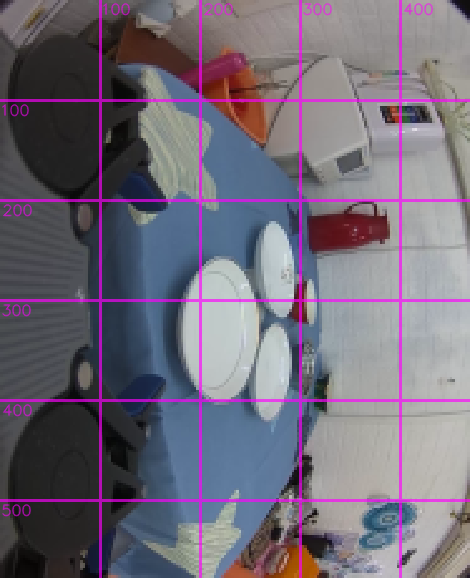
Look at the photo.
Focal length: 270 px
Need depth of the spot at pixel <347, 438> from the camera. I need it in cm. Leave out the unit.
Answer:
100.5
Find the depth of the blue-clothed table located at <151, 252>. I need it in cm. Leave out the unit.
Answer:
25.9
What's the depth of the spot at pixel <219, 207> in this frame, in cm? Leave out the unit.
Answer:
37.8
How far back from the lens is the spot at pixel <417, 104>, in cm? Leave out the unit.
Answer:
55.9
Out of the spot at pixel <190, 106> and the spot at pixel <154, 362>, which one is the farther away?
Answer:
spot at pixel <190, 106>
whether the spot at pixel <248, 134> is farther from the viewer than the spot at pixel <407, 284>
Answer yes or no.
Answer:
No.
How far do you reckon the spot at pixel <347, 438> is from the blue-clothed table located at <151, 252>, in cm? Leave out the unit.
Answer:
117.2
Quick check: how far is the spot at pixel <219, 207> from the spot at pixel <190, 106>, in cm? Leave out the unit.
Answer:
16.4
